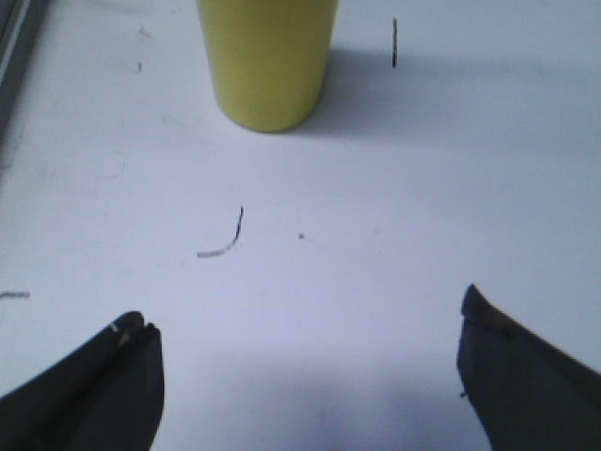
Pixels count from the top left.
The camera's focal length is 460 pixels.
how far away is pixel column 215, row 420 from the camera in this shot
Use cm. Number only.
22.8
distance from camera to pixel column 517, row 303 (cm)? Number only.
25.8
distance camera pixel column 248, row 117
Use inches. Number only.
10.2
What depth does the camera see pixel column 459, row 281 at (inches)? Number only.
10.2
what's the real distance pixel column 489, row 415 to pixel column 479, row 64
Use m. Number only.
0.259
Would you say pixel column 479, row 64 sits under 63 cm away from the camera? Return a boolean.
true
